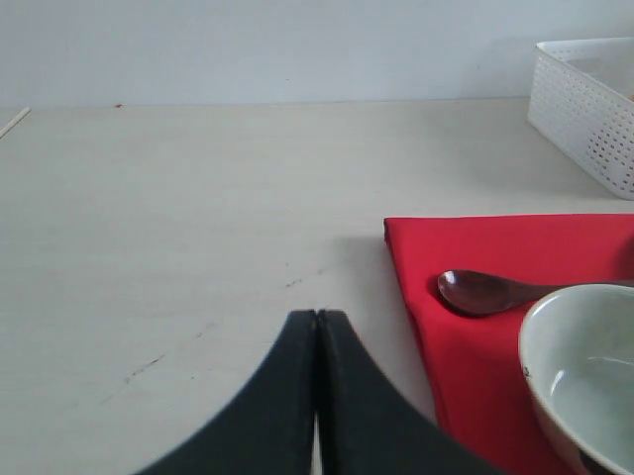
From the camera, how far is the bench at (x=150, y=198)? Depth: 49.5 centimeters.
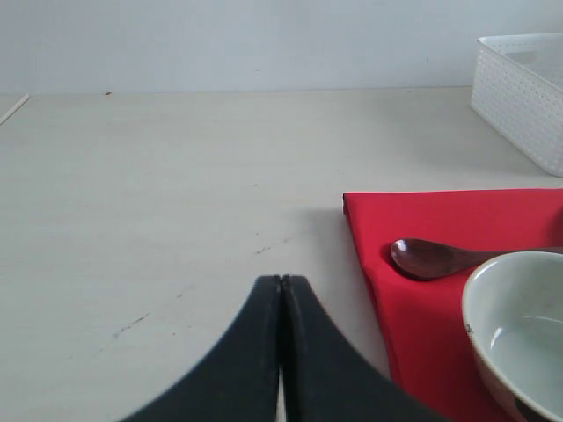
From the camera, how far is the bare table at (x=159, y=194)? Depth: 46.3 centimeters.
